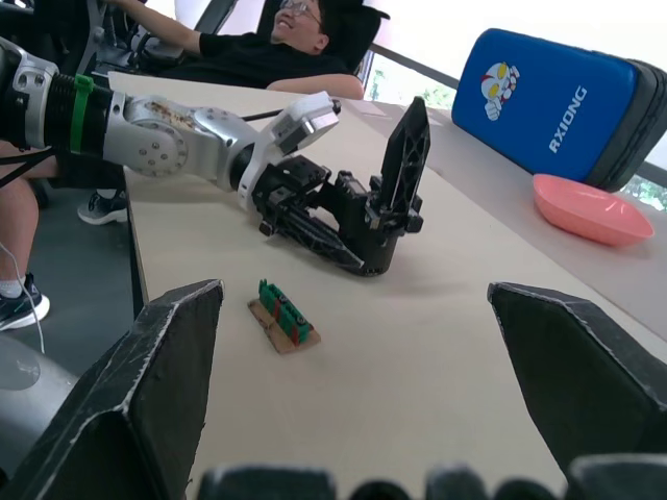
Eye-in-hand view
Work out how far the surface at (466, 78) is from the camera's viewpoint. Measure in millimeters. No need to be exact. Roughly 819 millimetres.
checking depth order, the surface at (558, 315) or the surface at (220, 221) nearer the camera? the surface at (558, 315)
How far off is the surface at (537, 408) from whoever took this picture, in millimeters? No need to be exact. It's about 86 millimetres away.
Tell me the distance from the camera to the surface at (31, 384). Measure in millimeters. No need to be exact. The camera is 373 millimetres from the surface at (31, 384).
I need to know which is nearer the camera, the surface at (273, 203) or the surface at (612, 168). the surface at (273, 203)
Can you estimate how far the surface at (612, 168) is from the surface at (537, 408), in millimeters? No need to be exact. approx 658 millimetres
